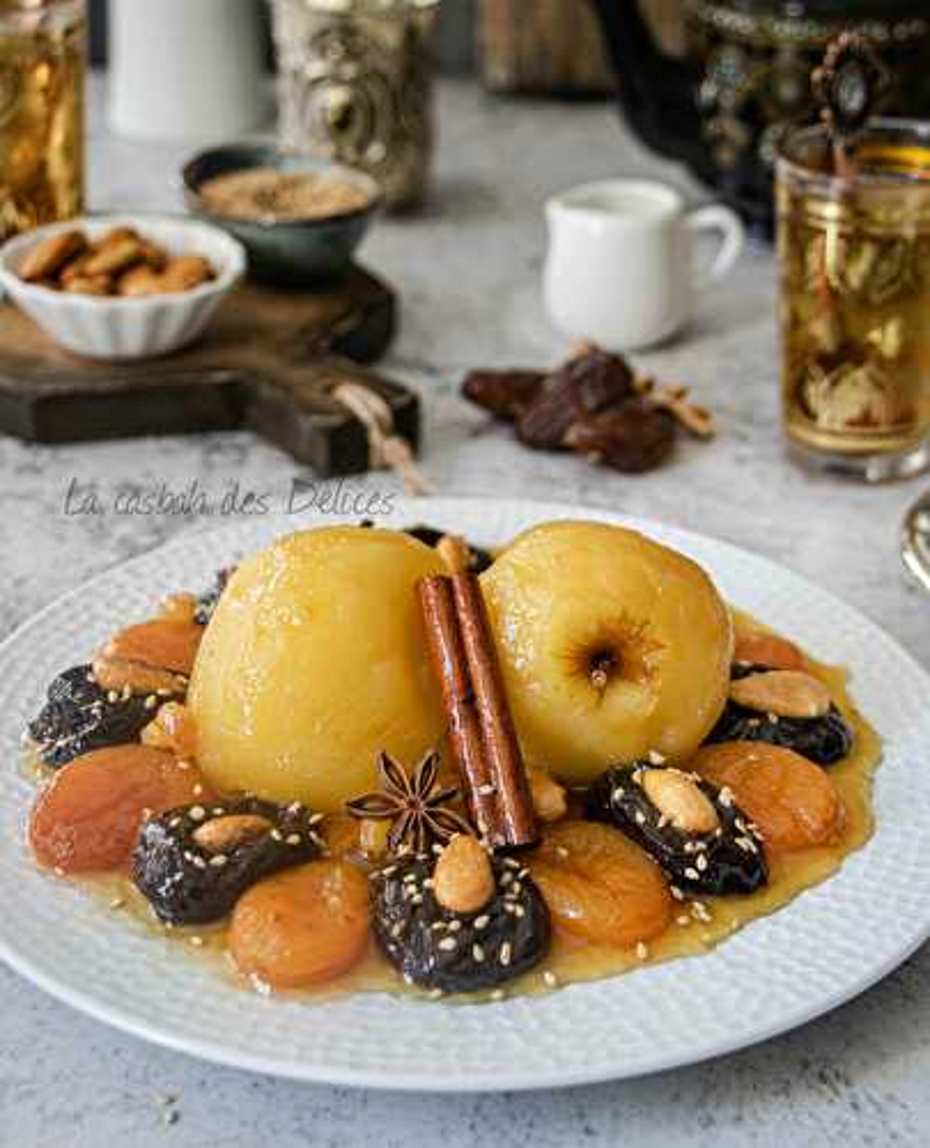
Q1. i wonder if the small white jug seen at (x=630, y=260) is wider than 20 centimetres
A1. nope

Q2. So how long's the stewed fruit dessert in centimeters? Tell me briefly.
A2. I make the stewed fruit dessert about 22.9 centimetres.

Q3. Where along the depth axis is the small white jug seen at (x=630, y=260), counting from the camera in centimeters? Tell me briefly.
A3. Estimated at 116.9 centimetres.

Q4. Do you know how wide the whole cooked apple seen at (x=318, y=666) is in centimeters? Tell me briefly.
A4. About 6.9 centimetres across.

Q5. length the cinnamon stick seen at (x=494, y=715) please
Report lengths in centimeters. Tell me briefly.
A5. 7.5 centimetres end to end.

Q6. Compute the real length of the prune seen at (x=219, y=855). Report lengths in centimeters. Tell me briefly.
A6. I make the prune seen at (x=219, y=855) about 5.0 centimetres.

